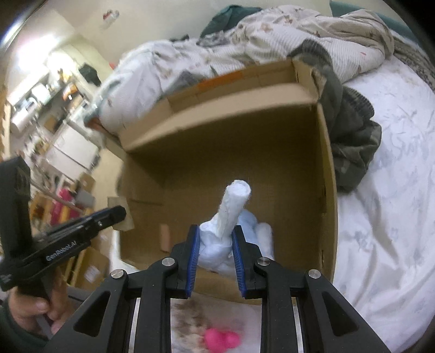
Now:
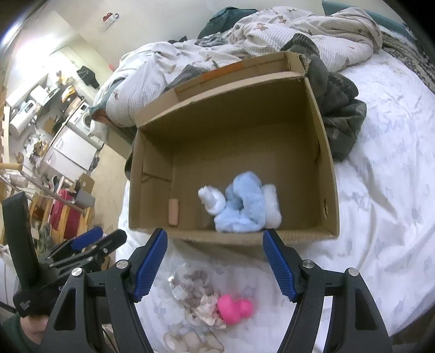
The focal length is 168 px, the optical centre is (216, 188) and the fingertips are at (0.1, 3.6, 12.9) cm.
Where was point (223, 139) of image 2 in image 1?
[218, 163]
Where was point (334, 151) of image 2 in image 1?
[341, 186]
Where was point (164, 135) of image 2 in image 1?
[154, 154]
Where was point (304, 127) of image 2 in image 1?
[311, 156]
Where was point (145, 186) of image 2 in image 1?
[133, 214]
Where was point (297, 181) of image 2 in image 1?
[296, 221]
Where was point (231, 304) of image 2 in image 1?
[218, 336]
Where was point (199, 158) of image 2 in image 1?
[193, 183]
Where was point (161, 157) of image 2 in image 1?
[151, 180]
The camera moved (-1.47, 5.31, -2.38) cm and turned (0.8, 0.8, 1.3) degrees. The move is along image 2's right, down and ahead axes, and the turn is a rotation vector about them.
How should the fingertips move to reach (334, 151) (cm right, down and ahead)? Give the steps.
Match in image 1: (341, 186)
Lens distortion: too large to triangulate
Estimated depth ≈ 21.8 cm
Right of the camera ≈ 19.2 cm
Down from the camera ≈ -5.9 cm
From the fingertips = (right, down, depth) − fingertips = (19.2, -5.9, 21.8) − (0.1, 3.6, 12.9) = (19.1, -9.5, 8.9) cm
Between the fingers? no
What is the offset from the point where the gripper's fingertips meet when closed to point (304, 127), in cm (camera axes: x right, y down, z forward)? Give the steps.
Match in image 1: (311, 156)
Lens distortion: too large to triangulate
Estimated depth ≈ 23.3 cm
Right of the camera ≈ 14.5 cm
Down from the camera ≈ -9.9 cm
From the fingertips = (right, down, depth) − fingertips = (14.5, -9.9, 23.3) − (0.1, 3.6, 12.9) = (14.4, -13.5, 10.4) cm
Between the fingers? no
